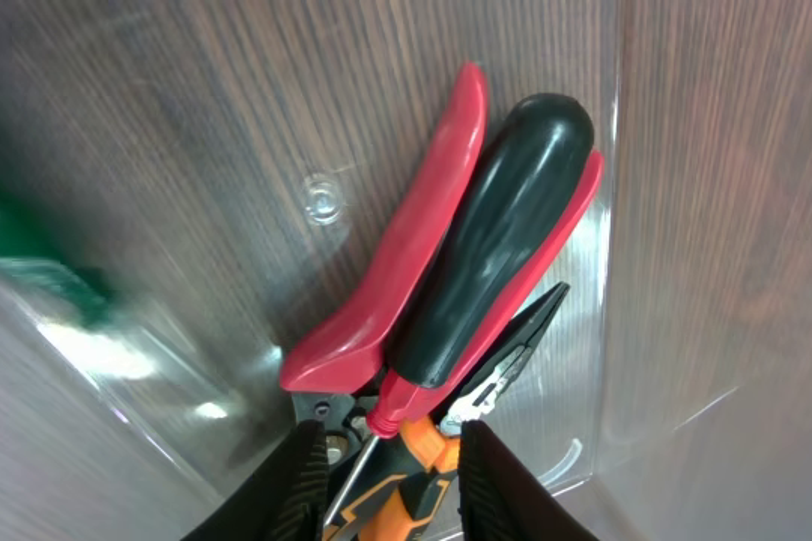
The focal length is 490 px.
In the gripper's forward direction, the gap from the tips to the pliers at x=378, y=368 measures 3 cm.
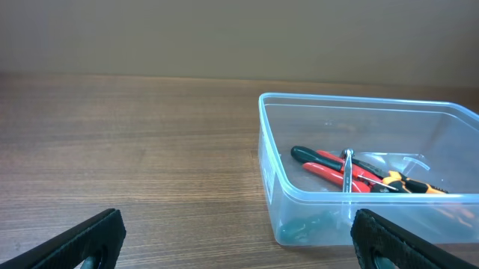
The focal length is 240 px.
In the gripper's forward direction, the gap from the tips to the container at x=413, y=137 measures 28 cm.
